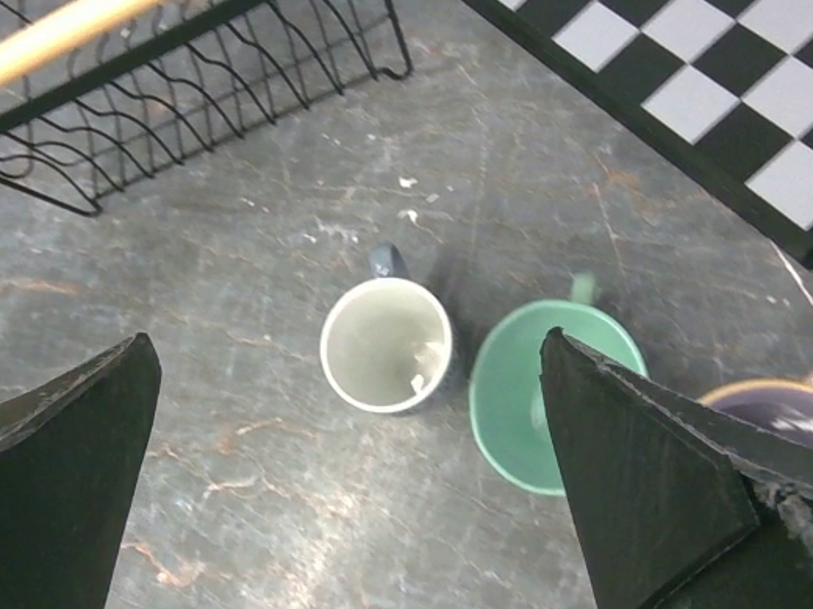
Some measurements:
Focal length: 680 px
Give the horizontal offset in the image from the fingertips to the white cup seen at (388, 334). (in mm)
right 21 mm

how far forward along the gripper's axis is the teal cup seen at (507, 411) relative to the finger tips
(in mm)
92 mm

So is the teal cup seen at (507, 411) left of the fingers, or right of them?
right

would 70 mm of forward travel leave the gripper short of the white cup seen at (388, 334)
Write 1 for yes and 0 for no.
1

